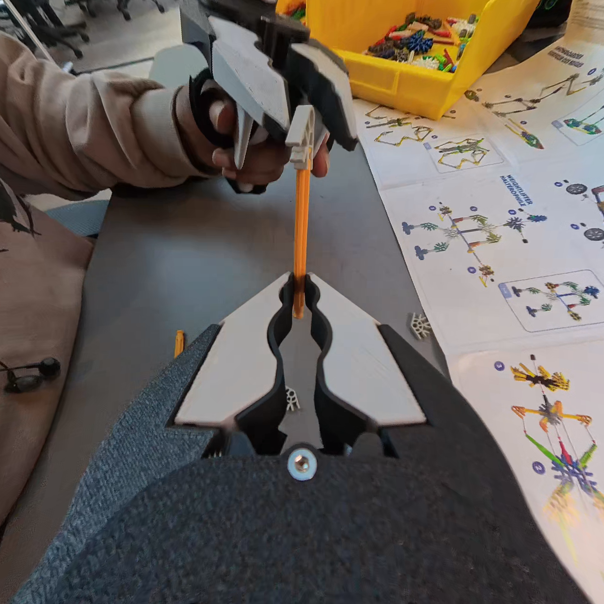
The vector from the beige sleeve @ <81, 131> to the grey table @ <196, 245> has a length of 16 centimeters.
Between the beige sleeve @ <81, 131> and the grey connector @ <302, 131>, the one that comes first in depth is the grey connector.
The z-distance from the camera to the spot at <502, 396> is 18 centimeters.
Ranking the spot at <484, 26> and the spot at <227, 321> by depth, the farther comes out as the spot at <484, 26>.
